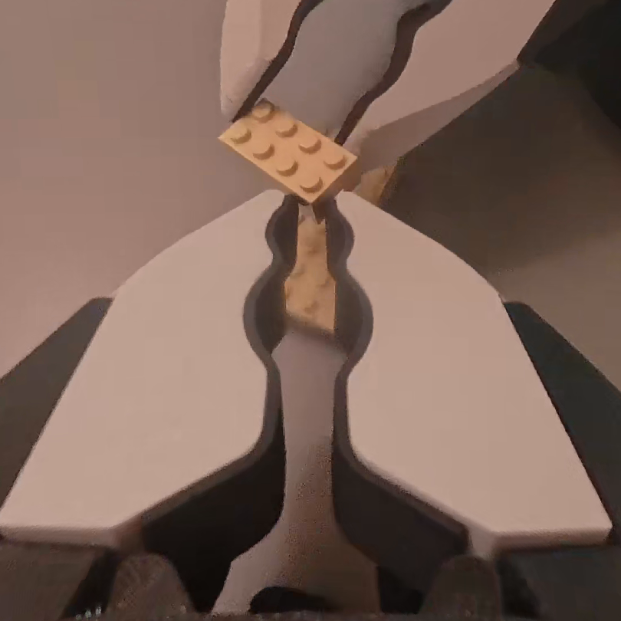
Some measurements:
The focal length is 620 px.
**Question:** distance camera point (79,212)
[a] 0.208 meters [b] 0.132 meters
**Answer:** a

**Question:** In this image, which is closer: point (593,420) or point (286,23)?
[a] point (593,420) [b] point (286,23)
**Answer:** a

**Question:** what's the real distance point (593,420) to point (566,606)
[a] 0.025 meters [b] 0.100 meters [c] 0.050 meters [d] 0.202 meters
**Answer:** a

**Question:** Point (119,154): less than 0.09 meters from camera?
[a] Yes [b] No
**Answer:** b

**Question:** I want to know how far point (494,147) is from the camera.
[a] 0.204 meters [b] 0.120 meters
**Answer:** a

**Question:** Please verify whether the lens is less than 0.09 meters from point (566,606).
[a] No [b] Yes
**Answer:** b

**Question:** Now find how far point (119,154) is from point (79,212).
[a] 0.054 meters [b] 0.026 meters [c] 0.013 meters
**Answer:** b

